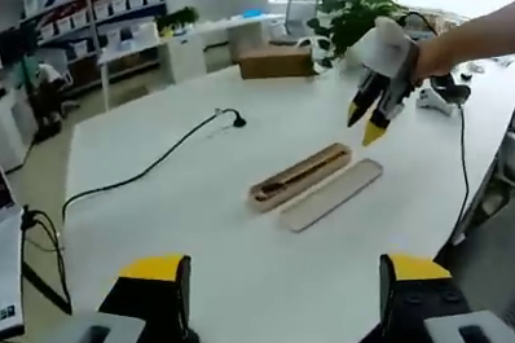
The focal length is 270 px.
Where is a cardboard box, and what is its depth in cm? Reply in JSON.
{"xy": [269, 61], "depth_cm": 108.8}
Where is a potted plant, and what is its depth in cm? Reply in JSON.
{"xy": [352, 13], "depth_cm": 106.3}
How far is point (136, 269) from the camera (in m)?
0.083
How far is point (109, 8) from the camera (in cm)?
407.7
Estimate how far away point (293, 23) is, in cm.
332.6
